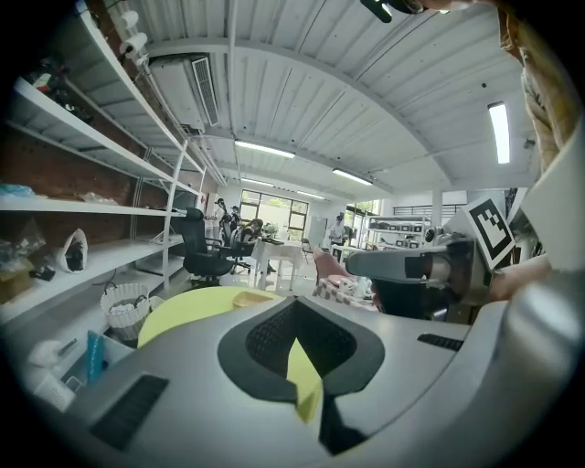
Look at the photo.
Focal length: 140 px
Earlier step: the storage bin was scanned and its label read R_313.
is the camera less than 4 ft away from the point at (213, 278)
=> No
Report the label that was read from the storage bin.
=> The storage bin's label read R_313.
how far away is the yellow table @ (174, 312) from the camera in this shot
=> 1.2 ft
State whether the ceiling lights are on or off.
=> On
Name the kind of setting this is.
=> An indoor workshop or lab
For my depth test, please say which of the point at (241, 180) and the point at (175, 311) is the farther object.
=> The point at (241, 180)
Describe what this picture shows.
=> A fisheye view from a gripper shows a workshop-like room with white shelves along a brick-coloured wall, a yellow round surface, office chairs, and several people in the background.
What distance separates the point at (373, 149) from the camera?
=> 7.9 ft
